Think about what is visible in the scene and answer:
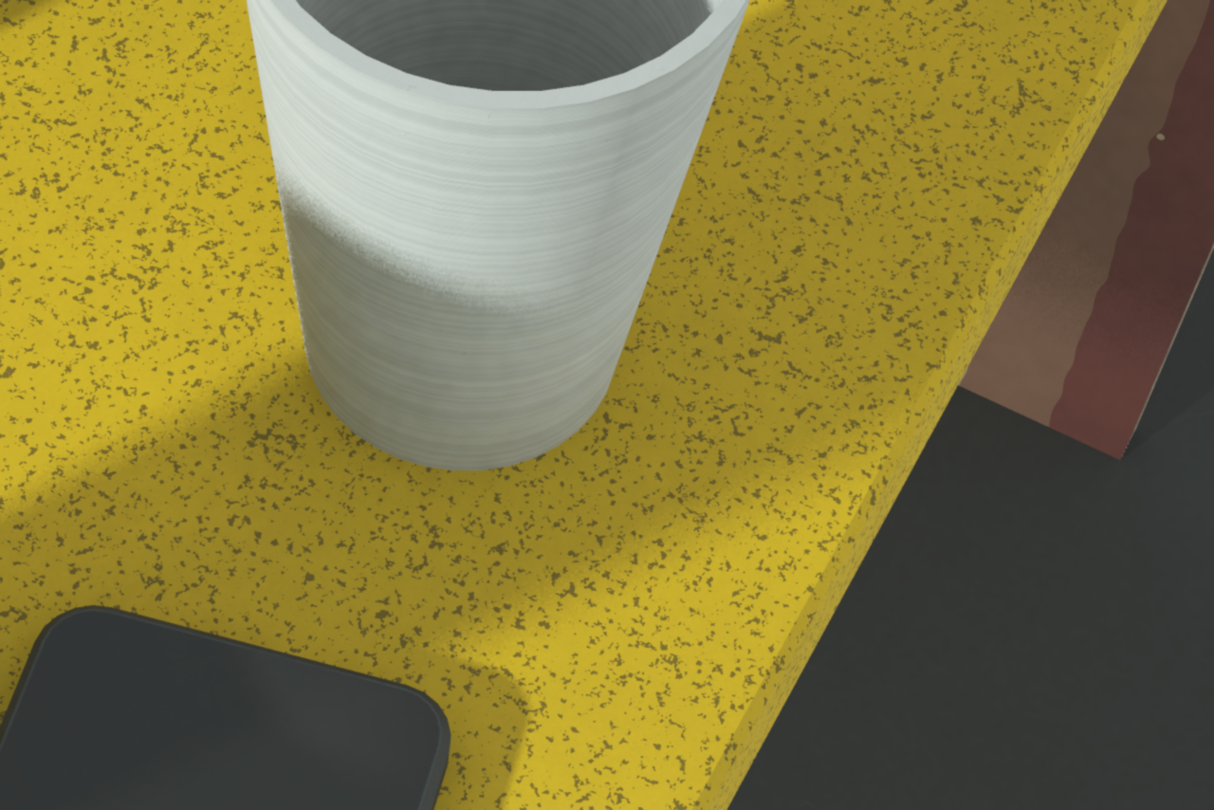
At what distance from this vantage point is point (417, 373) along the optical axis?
49.0 centimetres

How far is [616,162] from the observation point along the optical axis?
441 millimetres

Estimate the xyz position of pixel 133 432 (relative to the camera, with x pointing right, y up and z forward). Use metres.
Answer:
(-0.080, -0.005, 0.517)

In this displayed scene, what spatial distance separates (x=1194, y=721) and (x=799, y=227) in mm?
863

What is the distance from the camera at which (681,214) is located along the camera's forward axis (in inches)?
21.78

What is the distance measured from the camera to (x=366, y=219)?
1.493ft

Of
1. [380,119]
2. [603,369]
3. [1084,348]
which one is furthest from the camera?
[1084,348]

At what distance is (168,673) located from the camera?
0.482 metres

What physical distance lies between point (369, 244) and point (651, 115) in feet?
0.172

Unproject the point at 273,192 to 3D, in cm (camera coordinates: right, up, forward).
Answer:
(-6.0, 3.8, 54.7)

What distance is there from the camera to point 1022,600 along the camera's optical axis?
139.5cm

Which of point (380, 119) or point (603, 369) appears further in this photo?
point (603, 369)

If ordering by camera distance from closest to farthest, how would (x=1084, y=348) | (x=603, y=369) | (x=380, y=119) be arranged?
(x=380, y=119)
(x=603, y=369)
(x=1084, y=348)

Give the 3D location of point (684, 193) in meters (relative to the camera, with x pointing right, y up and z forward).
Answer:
(0.014, 0.038, 0.556)

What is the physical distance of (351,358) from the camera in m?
0.497

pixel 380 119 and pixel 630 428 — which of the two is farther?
pixel 630 428

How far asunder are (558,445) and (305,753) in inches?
3.01

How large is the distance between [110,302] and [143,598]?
6.0 centimetres

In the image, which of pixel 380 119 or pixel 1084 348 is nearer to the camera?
pixel 380 119

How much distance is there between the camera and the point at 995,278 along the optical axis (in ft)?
1.816

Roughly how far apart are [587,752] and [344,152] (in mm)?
110

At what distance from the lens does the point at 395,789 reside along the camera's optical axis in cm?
47.5
